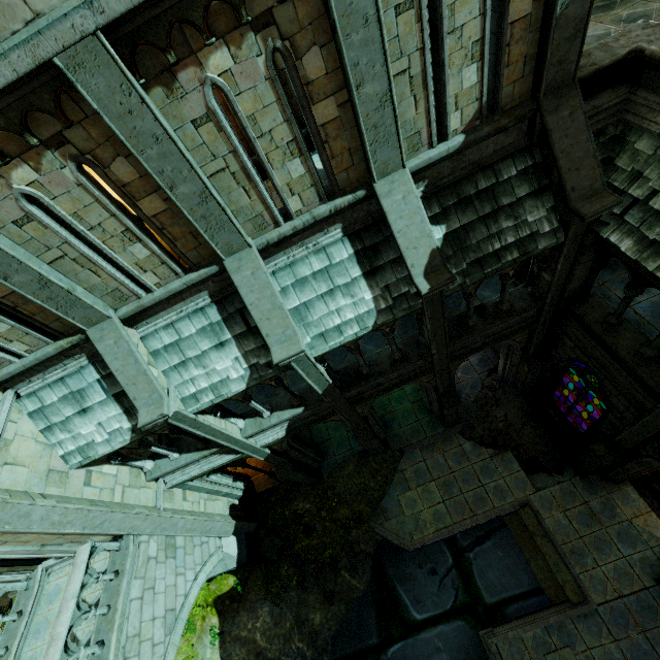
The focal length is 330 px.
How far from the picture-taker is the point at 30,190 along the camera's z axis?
15.7 feet

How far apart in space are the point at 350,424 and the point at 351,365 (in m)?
2.50

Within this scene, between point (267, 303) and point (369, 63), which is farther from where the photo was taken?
point (267, 303)

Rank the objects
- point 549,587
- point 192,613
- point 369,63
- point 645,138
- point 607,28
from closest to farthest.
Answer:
point 369,63 → point 645,138 → point 607,28 → point 549,587 → point 192,613

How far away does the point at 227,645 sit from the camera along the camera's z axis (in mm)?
12438

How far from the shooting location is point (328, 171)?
5.91 meters

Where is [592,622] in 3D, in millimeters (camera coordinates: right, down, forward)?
(7854, 8749, 9875)

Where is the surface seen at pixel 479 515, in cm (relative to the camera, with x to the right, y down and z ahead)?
(544, 676, 1205)

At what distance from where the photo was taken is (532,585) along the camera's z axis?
10898 millimetres

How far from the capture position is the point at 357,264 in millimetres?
7016

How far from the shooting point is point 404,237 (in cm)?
630

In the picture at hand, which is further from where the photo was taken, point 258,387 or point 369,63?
point 258,387

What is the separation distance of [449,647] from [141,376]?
12.8m

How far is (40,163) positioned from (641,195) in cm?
994

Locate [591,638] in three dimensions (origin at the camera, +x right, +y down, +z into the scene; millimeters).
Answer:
(7699, 9096, 9719)

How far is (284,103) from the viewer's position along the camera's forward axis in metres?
4.90

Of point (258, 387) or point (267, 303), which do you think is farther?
point (258, 387)

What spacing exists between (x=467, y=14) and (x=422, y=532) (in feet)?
47.3

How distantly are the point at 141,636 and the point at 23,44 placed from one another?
11.8 meters

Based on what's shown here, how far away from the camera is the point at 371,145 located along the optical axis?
18.2ft

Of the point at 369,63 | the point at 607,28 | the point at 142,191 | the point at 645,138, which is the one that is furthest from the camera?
the point at 607,28

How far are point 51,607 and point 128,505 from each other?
3381 mm

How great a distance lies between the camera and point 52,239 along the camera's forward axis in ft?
17.8
